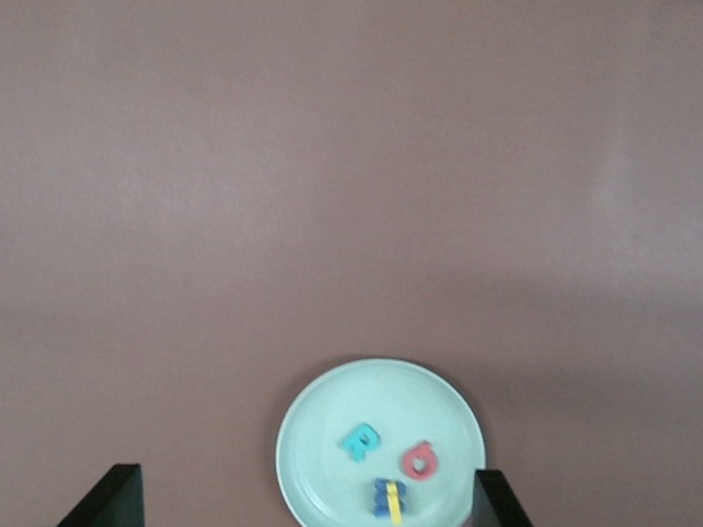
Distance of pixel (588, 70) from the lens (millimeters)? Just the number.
535
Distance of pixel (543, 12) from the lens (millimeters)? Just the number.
533
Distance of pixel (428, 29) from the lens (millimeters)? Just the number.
534
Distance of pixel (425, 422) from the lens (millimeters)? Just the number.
547
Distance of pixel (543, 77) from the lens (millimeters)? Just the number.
535
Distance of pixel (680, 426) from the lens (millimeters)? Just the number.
551
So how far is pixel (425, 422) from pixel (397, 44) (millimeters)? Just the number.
364
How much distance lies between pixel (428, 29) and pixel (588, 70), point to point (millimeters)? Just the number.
155
